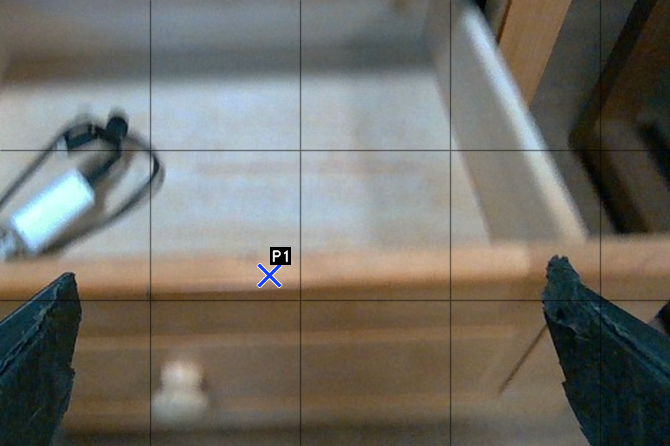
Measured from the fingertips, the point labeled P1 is 4.0 inches away.
